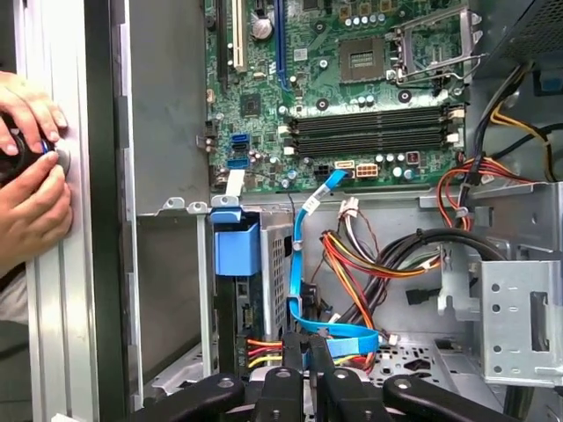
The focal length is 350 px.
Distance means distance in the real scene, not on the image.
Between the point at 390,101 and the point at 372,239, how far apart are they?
0.422ft

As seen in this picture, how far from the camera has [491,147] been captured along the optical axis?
0.999 feet

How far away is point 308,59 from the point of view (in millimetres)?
335

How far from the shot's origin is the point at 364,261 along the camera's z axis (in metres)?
0.270

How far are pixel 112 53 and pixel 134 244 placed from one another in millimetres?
116

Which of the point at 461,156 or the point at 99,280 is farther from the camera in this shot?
the point at 461,156

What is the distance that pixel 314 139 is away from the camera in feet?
1.080

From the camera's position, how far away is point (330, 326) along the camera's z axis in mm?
235

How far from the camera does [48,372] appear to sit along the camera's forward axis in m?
0.437

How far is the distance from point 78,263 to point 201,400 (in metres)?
0.400

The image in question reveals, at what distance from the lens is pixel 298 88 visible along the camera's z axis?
1.106ft

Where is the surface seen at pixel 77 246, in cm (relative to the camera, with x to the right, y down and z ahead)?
(-25.0, 3.8, 42.3)

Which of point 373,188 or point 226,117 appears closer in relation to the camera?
point 373,188

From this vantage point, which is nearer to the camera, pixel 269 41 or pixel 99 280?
pixel 99 280

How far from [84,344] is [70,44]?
36.6 cm

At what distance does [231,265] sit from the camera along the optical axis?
0.678 ft

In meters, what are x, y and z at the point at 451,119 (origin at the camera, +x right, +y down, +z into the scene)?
(0.144, -0.082, 0.293)
